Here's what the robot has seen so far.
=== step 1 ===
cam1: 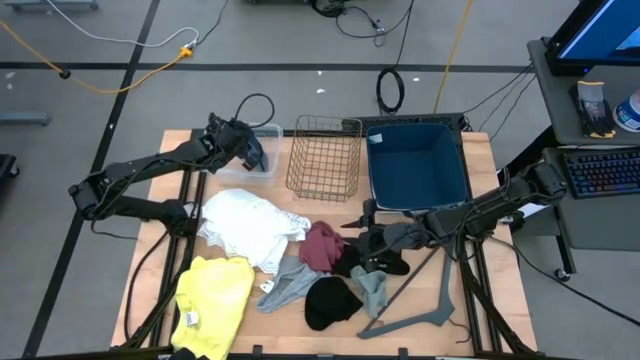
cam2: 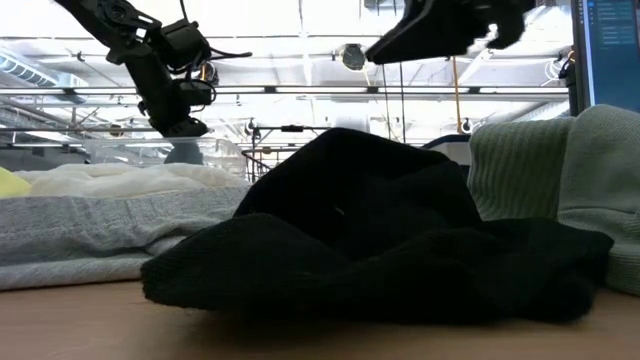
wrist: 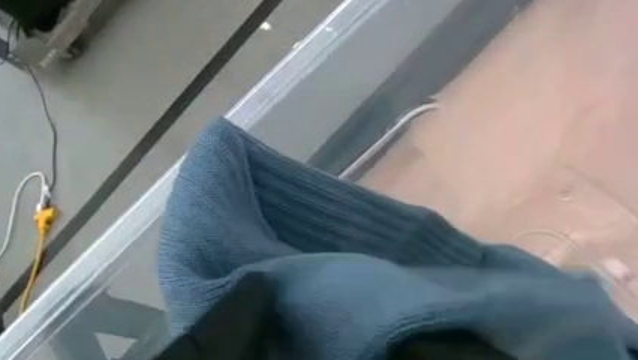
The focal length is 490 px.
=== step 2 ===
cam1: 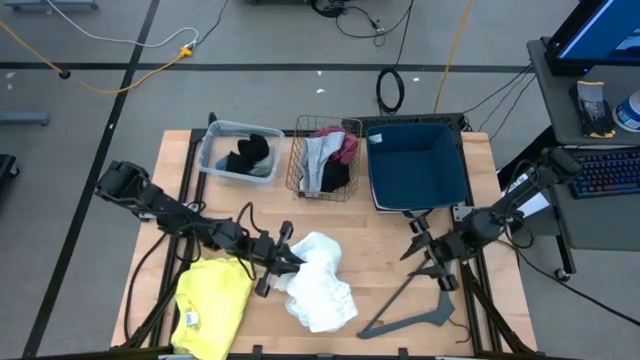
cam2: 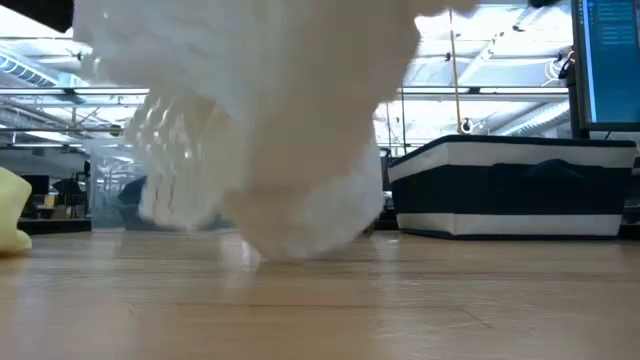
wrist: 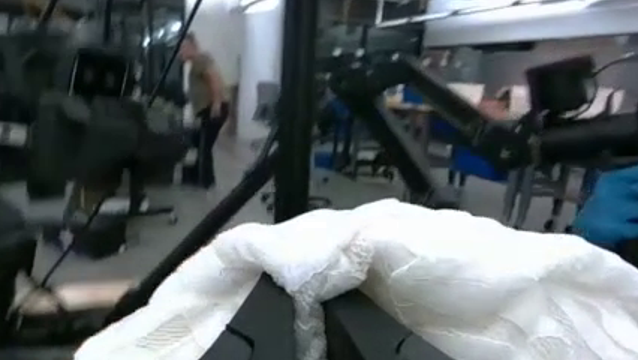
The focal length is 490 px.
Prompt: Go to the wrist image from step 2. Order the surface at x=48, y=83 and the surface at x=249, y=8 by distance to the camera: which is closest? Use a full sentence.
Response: The surface at x=48, y=83 and the surface at x=249, y=8 differ in depth, and the closer of them is the surface at x=48, y=83.

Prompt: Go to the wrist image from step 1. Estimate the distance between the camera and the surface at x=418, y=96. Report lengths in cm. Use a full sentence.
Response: Along the camera's viewing axis, the surface at x=418, y=96 is 27.6 centimetres out.

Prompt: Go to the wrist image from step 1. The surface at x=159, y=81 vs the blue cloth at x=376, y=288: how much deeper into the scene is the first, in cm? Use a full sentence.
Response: The range offset of the surface at x=159, y=81 beyond the blue cloth at x=376, y=288 is 159.5 centimetres.

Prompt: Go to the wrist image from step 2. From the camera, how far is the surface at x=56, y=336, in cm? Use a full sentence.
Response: From where the picture was taken, the surface at x=56, y=336 is about 51.7 centimetres away.

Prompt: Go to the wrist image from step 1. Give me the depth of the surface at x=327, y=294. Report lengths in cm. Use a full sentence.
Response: The distance from the camera to the surface at x=327, y=294 is 8.7 centimetres.

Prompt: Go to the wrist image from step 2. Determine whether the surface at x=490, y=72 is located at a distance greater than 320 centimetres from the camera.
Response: yes

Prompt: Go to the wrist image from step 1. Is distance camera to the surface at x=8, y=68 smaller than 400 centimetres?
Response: yes

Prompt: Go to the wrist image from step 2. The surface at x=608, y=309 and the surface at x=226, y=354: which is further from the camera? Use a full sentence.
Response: In terms of distance to the camera, between the surface at x=608, y=309 and the surface at x=226, y=354 the larger belongs to the surface at x=608, y=309.

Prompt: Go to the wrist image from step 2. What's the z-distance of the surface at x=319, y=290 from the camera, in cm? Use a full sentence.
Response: The photo places the surface at x=319, y=290 at a depth of 9.1 centimetres.

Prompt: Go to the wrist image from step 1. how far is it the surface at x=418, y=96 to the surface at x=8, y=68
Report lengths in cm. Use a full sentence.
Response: In the real scene, the surface at x=418, y=96 and the surface at x=8, y=68 are separated by 252.4 centimetres, point to point.

